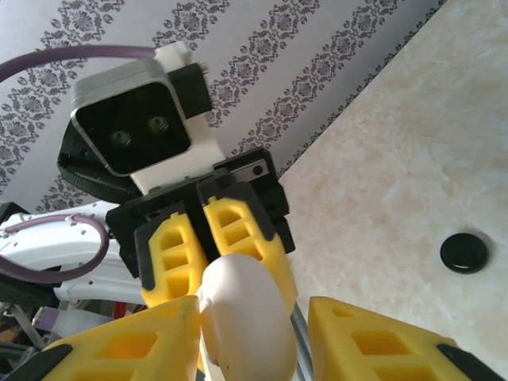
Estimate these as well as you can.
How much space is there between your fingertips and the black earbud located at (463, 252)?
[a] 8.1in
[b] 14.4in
b
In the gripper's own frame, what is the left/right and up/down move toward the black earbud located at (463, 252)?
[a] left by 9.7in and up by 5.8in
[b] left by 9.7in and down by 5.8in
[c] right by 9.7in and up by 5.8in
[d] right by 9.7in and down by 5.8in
d
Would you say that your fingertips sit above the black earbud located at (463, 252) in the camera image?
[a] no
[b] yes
a
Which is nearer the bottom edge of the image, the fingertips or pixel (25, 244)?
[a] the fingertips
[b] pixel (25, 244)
a
